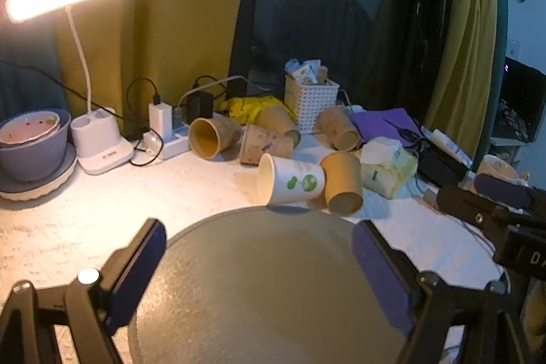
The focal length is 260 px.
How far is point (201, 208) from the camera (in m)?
0.354
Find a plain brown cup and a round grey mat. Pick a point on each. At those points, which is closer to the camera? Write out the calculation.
Plain brown cup: pixel (341, 183), depth ≈ 34.8 cm
Round grey mat: pixel (258, 288), depth ≈ 24.9 cm
Comparison: 24.9 < 34.8
Closer: round grey mat
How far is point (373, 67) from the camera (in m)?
0.994
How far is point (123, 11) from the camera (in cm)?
34.5
